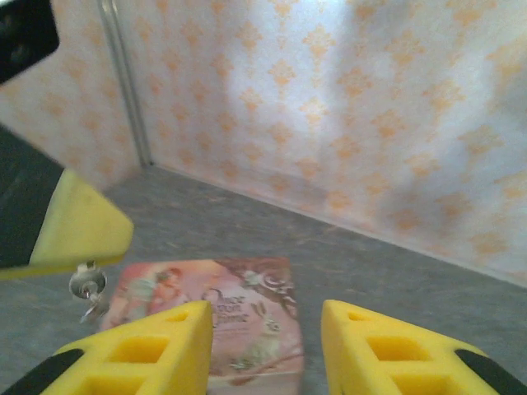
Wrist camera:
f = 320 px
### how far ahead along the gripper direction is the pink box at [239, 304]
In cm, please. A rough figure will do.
25cm.

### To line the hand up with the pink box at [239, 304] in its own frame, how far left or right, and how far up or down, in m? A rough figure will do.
Left 0.04m, down 0.24m.

